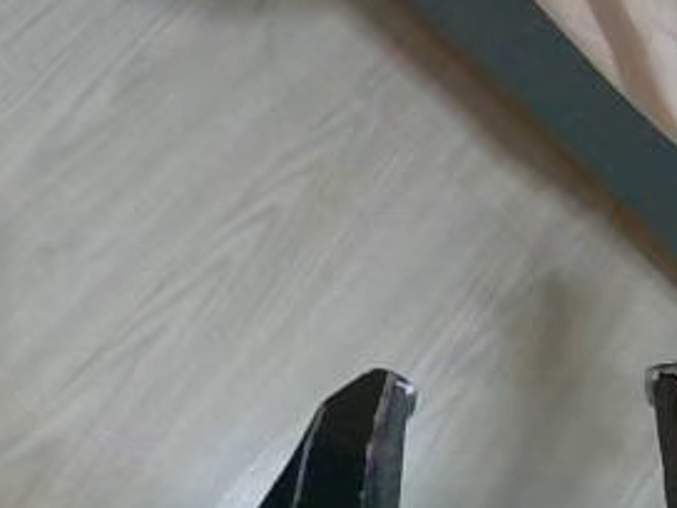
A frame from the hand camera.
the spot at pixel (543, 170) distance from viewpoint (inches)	30.2
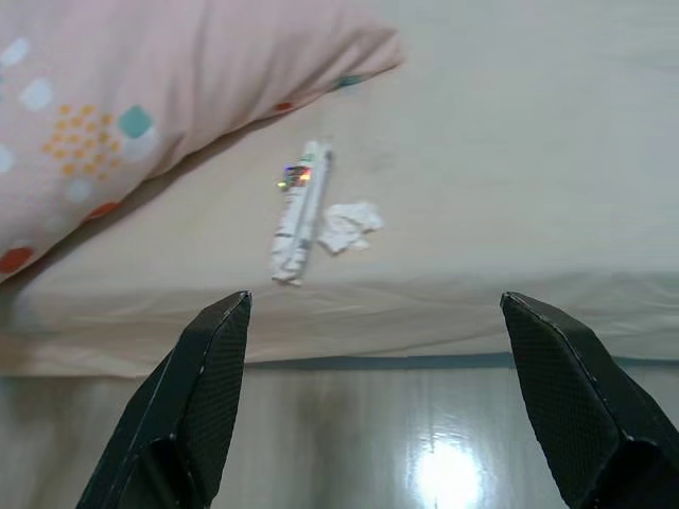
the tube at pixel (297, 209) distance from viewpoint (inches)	14.1
